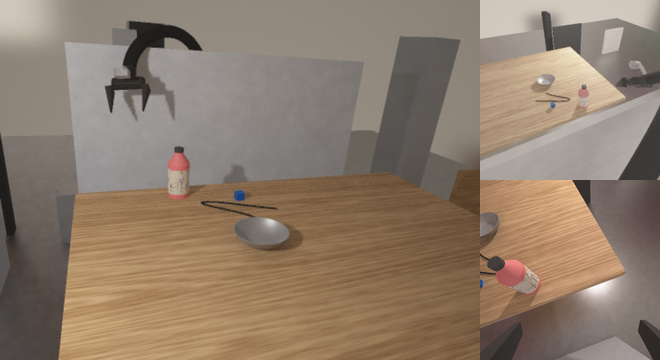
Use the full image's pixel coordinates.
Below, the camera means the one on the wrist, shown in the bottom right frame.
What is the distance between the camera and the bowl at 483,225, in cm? 55.7
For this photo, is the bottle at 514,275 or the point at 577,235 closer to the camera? bottle at 514,275
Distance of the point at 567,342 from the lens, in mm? 1106
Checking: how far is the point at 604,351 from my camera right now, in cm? 73.7
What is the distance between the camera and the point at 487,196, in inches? 26.3
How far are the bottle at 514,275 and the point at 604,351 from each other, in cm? 80.8
